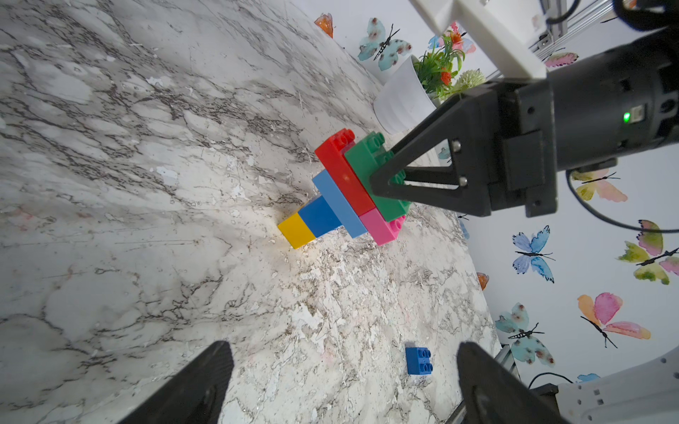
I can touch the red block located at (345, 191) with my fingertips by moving 0.002 m right, 0.020 m up and 0.112 m forward.
